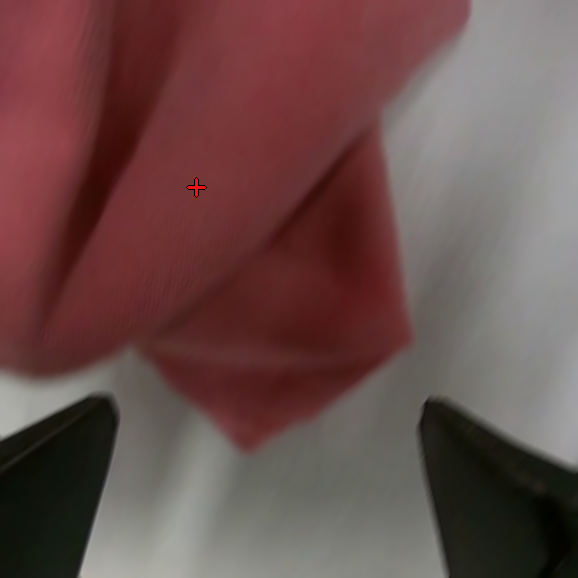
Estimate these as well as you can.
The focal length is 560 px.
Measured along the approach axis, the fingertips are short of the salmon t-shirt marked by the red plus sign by 30 mm.
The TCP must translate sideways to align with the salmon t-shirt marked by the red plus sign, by 16 mm to the left.
